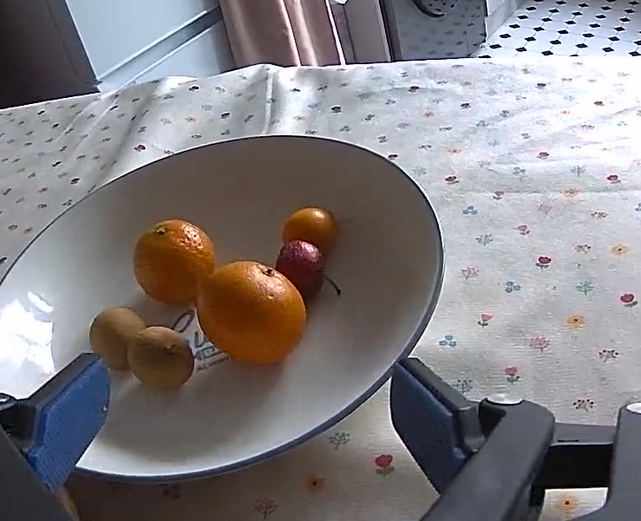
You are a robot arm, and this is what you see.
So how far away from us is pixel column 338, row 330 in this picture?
27 centimetres.
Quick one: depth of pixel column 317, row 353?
27 centimetres.
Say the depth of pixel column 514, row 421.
9 centimetres.
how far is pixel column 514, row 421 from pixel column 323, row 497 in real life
15 centimetres.
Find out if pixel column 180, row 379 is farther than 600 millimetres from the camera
No.
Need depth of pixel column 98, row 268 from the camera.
33 centimetres.
